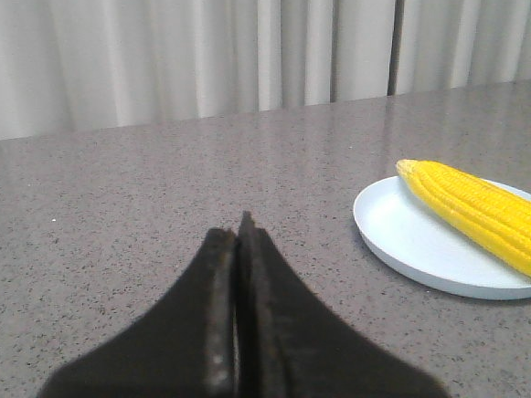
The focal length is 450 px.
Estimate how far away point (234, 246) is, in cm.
11.2
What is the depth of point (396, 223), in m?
0.428
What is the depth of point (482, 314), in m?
0.322
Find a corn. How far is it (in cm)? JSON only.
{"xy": [487, 213], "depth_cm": 37.1}
